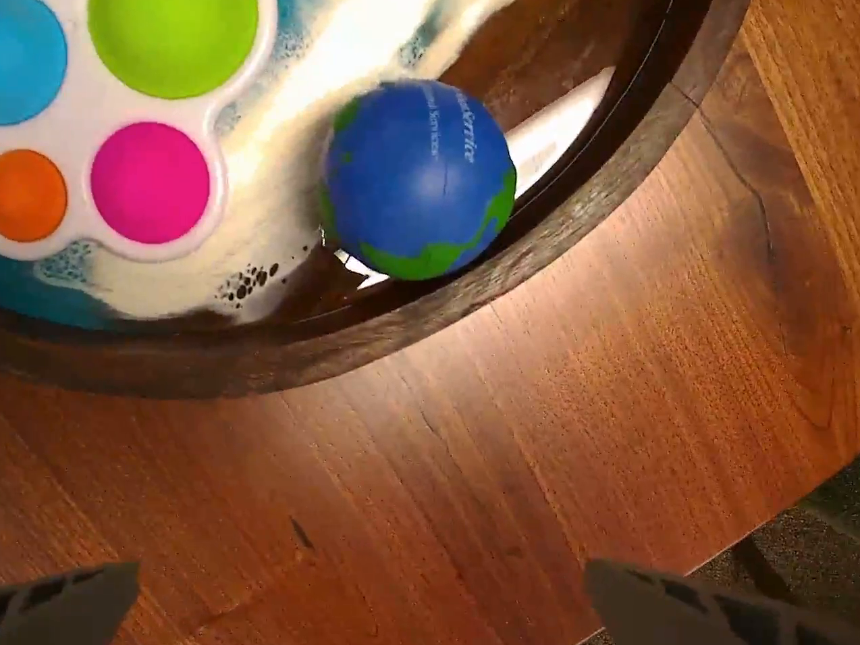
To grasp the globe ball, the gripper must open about 5.9 cm.
